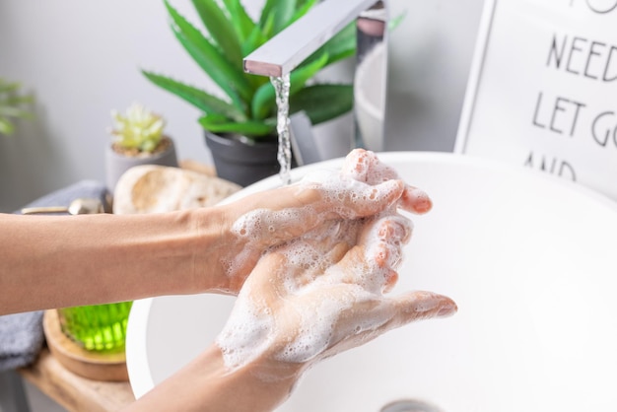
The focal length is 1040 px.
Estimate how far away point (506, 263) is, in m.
1.058
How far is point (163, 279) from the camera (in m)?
0.922
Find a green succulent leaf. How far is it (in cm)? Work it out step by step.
Position in the image: (196, 97)
Edges: (142, 72), (245, 119)
Span in pixels = √((245 − 142)² + (119 − 72)²) = 113 px
Actual span ≈ 13.9 cm
Distance from the camera = focal length × actual span / span in pixels = 1040 × 13.9 / 113 = 127.9 cm
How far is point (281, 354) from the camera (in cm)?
84.4
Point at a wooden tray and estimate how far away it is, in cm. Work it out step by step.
Position in the image: (83, 356)
Edges: (43, 329), (126, 380)
Span in pixels = √((126 − 43)² + (380 − 329)²) = 97 px
Actual span ≈ 10.2 cm
Distance from the camera = focal length × actual span / span in pixels = 1040 × 10.2 / 97 = 109.4 cm
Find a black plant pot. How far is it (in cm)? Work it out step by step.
Position in the image: (242, 158)
Edges: (206, 144), (294, 165)
Span in pixels = √((294 − 206)² + (165 − 144)²) = 90 px
Actual span ≈ 10.9 cm
Distance from the camera = focal length × actual span / span in pixels = 1040 × 10.9 / 90 = 126.0 cm
